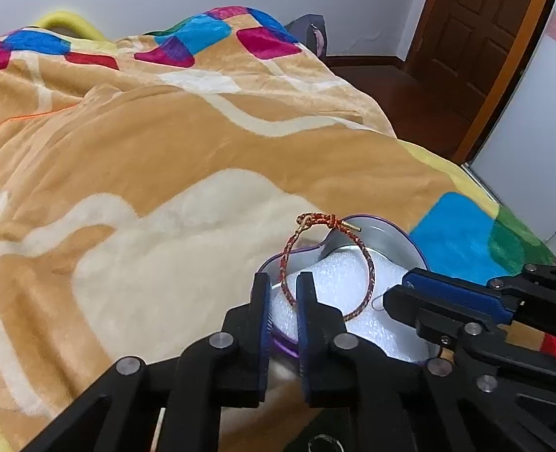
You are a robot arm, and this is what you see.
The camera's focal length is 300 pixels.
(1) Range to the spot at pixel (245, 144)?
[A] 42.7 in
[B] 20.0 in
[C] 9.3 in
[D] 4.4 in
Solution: [C]
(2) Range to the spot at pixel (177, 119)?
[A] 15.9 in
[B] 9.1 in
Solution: [B]
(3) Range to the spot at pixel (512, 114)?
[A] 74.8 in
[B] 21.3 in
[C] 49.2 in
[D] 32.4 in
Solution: [D]
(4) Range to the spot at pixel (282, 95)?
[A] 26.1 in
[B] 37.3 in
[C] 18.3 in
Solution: [C]
